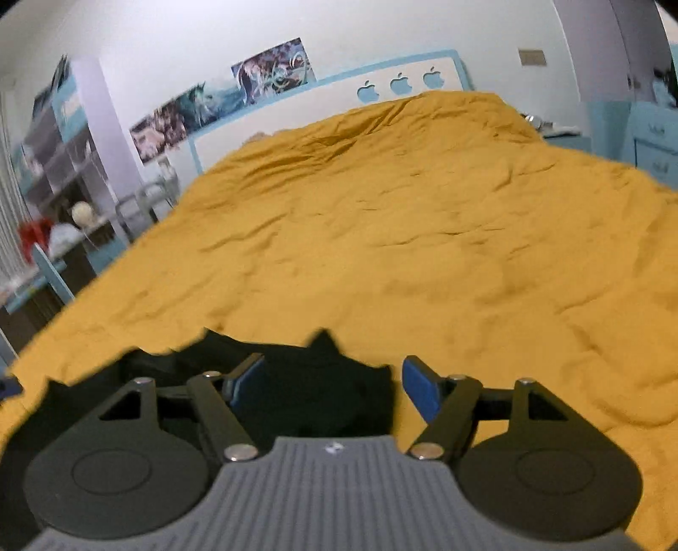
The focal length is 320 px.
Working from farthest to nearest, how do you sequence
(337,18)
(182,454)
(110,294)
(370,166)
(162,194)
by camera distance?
(162,194) → (337,18) → (370,166) → (110,294) → (182,454)

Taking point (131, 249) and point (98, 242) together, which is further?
point (98, 242)

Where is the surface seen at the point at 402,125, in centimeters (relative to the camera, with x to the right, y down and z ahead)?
(26.6, -65.8, 117.2)

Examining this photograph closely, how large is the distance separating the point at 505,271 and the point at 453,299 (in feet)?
0.230

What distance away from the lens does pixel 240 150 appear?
140.6 cm

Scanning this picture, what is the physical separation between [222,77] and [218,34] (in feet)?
0.936

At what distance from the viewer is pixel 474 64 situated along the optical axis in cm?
125.6

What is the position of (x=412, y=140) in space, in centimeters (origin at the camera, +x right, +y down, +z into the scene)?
(28.3, -55.2, 109.8)

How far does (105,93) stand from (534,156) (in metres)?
2.484

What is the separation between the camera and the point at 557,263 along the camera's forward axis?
28.2 cm

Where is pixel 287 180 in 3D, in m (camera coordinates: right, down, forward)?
(-0.199, -0.418, 1.204)

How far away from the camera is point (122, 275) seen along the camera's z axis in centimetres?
85.8

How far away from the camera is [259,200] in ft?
3.639

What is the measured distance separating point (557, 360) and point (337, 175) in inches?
39.08

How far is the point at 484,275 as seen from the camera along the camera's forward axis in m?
0.313

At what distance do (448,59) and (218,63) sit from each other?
49.81 inches

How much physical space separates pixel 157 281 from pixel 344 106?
128.3cm

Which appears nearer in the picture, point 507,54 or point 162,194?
point 507,54

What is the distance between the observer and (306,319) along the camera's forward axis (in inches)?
13.98

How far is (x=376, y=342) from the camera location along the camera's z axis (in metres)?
0.284

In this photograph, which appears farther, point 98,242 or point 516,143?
point 98,242

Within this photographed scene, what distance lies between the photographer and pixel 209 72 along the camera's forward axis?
1438 millimetres

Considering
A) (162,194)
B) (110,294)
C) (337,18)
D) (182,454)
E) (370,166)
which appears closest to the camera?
(182,454)
